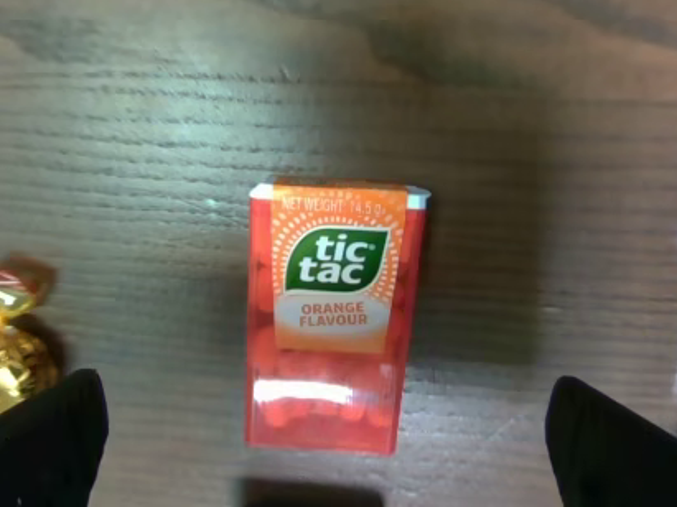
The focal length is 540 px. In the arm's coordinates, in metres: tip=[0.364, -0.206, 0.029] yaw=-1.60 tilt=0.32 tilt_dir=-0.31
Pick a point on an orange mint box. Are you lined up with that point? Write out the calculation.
Orange mint box: at (335, 318)
Going straight down, the gripper lands at: (313, 350)
Error right in the image: about 0.006 m
Error up in the image: about 0.008 m
Image right, in the arm's axes = (cos(yaw), sin(yaw)) = (cos(-1.60), sin(-1.60)) = (-0.029, -1.000)
Image up, in the arm's axes = (-sin(yaw), cos(yaw)) = (1.000, -0.029)
Move = error right * image right + error up * image up = 0.006 * (-0.029, -1.000) + 0.008 * (1.000, -0.029) = (0.008, -0.006) m
New position = tip + move = (0.364, -0.206) + (0.008, -0.006) = (0.372, -0.212) m
Length of the move = sqrt(0.008^2 + (-0.006)^2) = 0.010 m
Lined up (within 0.02 m)? 0.010 < 0.02, so yes
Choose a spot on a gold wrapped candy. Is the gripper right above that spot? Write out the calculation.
Gold wrapped candy: at (2, 346)
Going straight down, the gripper lands at: (313, 350)
Error right in the image: about -0.073 m
Error up in the image: about -0.001 m
Image right, in the arm's axes = (cos(yaw), sin(yaw)) = (cos(-1.60), sin(-1.60)) = (-0.029, -1.000)
Image up, in the arm's axes = (-sin(yaw), cos(yaw)) = (1.000, -0.029)
Move = error right * image right + error up * image up = -0.073 * (-0.029, -1.000) + (-0.001) * (1.000, -0.029) = (0.001, 0.073) m
New position = tip + move = (0.364, -0.206) + (0.001, 0.073) = (0.365, -0.133) m
Length of the move = sqrt(0.001^2 + 0.073^2) = 0.073 m
Lined up (within 0.02 m)? 0.073 >= 0.02, so no
